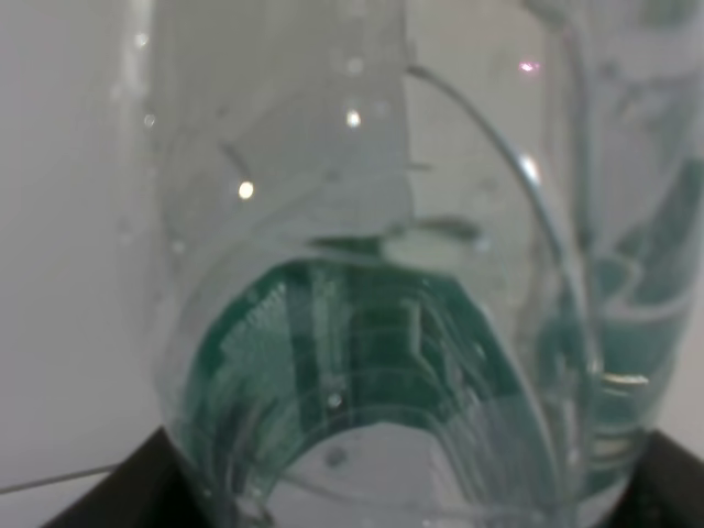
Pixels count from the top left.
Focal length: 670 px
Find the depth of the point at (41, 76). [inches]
About 7.8 in.

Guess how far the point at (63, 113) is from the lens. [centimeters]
20.0 cm from the camera.

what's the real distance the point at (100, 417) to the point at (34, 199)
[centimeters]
It's about 7.3 cm.

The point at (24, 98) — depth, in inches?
Roughly 7.8 in from the viewpoint.

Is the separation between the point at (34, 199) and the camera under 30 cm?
Yep

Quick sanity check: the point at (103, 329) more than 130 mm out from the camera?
Yep

